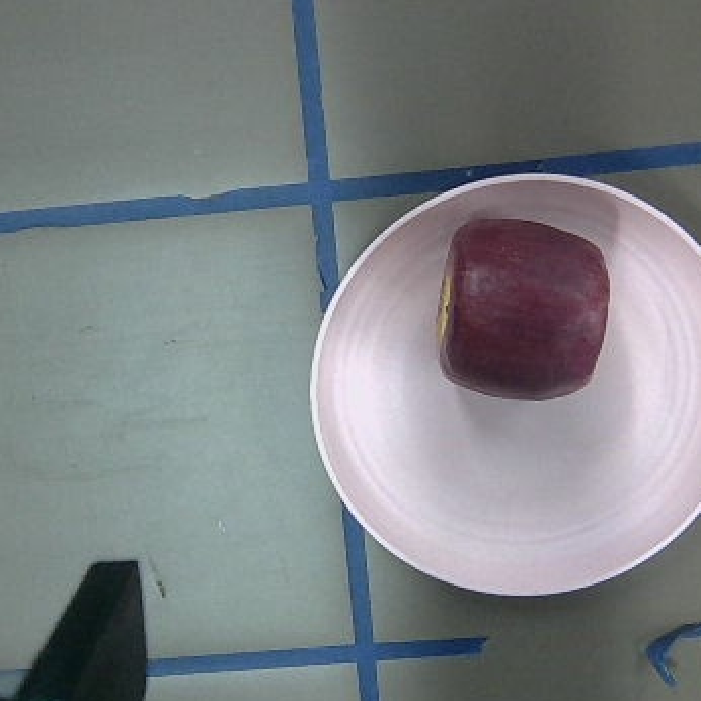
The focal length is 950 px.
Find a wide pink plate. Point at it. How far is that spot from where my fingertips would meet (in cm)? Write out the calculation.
Where the fingertips would meet: at (424, 583), depth: about 15.9 cm
Wide pink plate: at (523, 501), depth: about 46.3 cm
Ahead = object depth - fingertip depth = 46.3 - 15.9 = 30.4 cm
Right of the fingertips: about 7.0 cm
Down from the fingertips: about 3.4 cm
Total distance = sqrt(ahead^2 + right^2 + down^2) = sqrt(30.4^2 + 7.0^2 + 3.4^2) = 31.4 cm
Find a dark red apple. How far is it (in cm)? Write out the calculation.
Location: (523, 304)
Edges: (509, 399), (537, 222)
Span in the image = sqrt((537 - 509)^2 + (399 - 222)^2) = 179 px
Physical span: about 7.3 cm
Distance from the camera = focal length * physical span / span in the image = 950 * 7.3 / 179 = 38.7 cm
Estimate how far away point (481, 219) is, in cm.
40.3
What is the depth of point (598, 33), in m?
0.418
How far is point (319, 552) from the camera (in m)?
0.480
